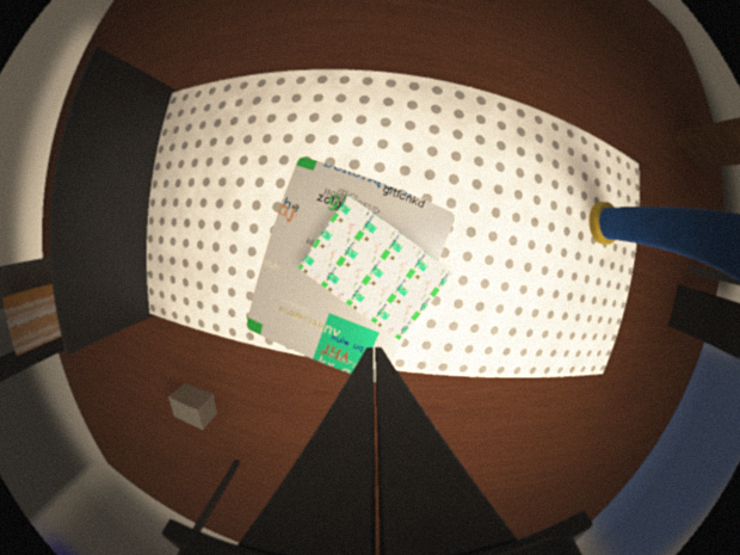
- Find the real distance, not the image one, between the book located at <374, 269> and point <202, 346>.
[A] 152.8 cm
[B] 33.8 cm
[C] 71.8 cm
- [A] 152.8 cm
- Say how far point <636, 310> is from point <488, 75>.
[A] 305.7 cm
[B] 122.3 cm
[C] 193.4 cm
[D] 77.4 cm
- [C] 193.4 cm
- Checking: how far is the book located at <374, 269> from my camera right now?
[A] 40.9 cm
[B] 12.8 cm
[C] 22.9 cm
[D] 73.0 cm
- [A] 40.9 cm
- Quick one: depth of point <202, 346>?
[A] 138.6 cm
[B] 232.4 cm
[C] 82.6 cm
- [A] 138.6 cm
- Please determine whether point <488, 75> is closer to the camera than point <279, 260>.
[A] No
[B] Yes
- [A] No
- What's the depth of point <636, 310> in this frame?
[A] 57.1 cm
[B] 120.6 cm
- [B] 120.6 cm
- Estimate the distance from the camera to point <217, 103>.
[A] 73.9 cm
[B] 142.9 cm
[C] 38.2 cm
[D] 19.7 cm
- [C] 38.2 cm
